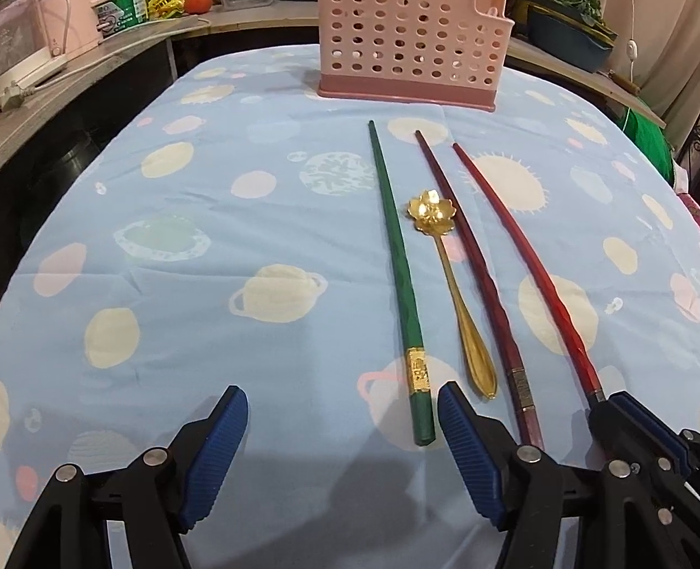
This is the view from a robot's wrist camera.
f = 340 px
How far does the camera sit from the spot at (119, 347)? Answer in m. 0.134
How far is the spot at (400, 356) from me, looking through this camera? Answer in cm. 14.1
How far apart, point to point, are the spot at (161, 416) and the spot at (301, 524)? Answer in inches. 2.9
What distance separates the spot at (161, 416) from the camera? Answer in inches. 4.6
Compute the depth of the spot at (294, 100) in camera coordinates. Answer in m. 0.290
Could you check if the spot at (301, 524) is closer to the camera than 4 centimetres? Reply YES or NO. NO.
